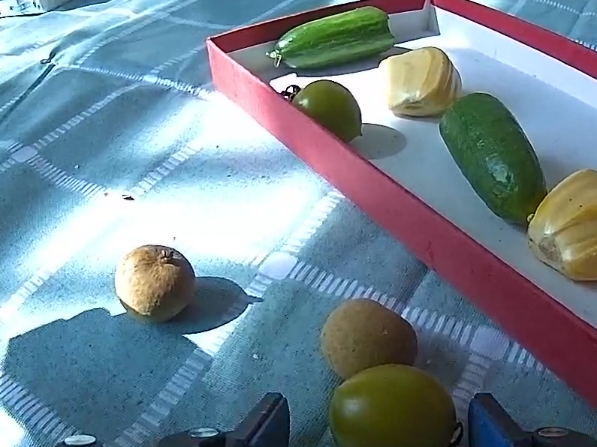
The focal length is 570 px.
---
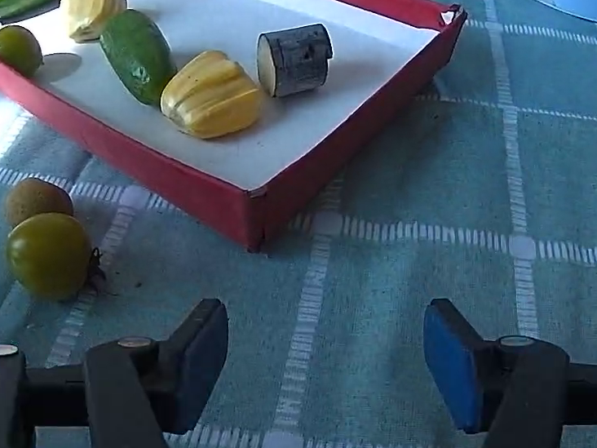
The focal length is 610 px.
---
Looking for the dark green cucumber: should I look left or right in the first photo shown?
Right.
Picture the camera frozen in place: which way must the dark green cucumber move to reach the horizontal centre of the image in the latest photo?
Right.
